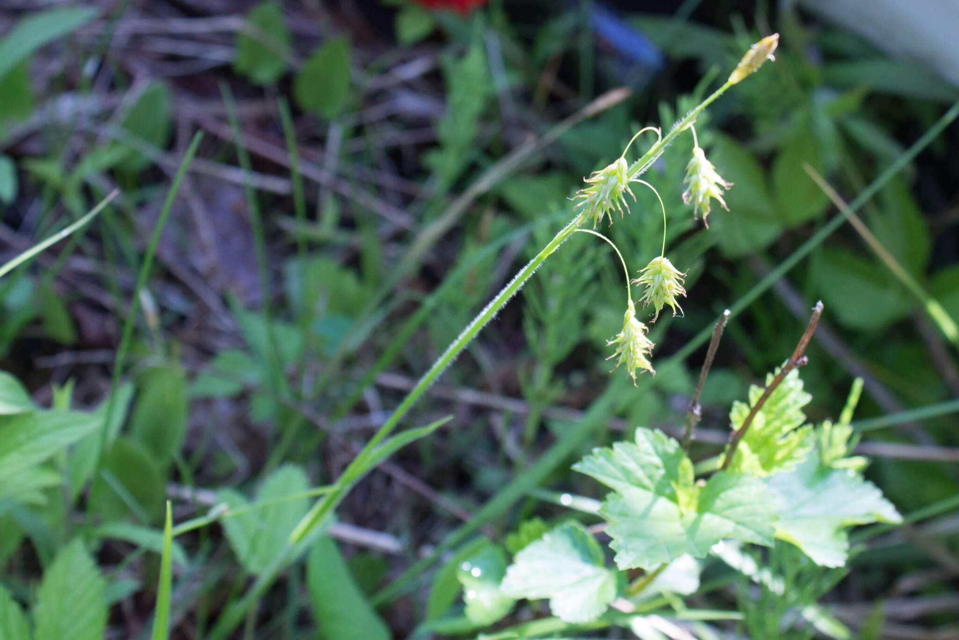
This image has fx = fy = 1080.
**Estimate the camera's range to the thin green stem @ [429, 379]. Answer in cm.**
24 cm

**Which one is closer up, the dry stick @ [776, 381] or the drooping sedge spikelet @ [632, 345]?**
the drooping sedge spikelet

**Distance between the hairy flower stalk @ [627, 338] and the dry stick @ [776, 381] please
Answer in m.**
0.05 m

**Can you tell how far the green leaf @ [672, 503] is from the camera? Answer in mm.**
238 mm

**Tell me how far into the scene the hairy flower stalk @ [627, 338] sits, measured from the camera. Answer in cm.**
20 cm

